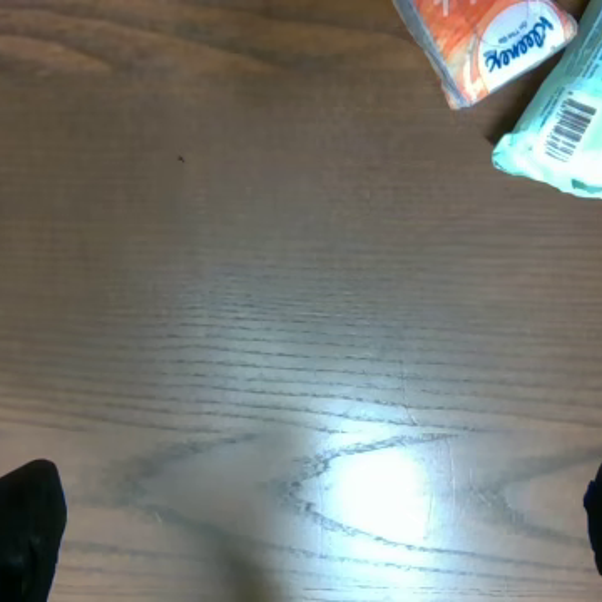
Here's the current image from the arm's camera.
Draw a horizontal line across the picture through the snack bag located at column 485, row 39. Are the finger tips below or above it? Below.
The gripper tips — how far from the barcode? 19.2 centimeters.
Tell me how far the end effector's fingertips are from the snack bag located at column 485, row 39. 18.7 centimeters.
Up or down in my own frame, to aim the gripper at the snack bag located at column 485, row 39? Up.
